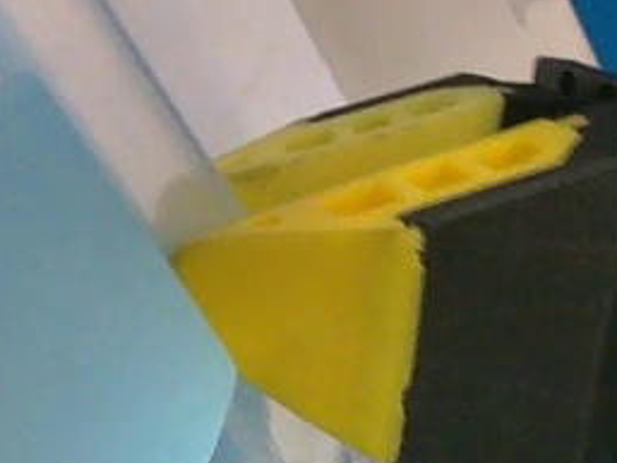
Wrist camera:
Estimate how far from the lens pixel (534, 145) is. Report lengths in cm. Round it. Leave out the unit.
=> 15
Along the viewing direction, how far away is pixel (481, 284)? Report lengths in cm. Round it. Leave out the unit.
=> 13
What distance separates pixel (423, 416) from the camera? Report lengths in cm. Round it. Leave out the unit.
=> 14
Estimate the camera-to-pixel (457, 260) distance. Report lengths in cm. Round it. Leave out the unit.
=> 13
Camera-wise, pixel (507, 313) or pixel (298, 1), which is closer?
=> pixel (507, 313)
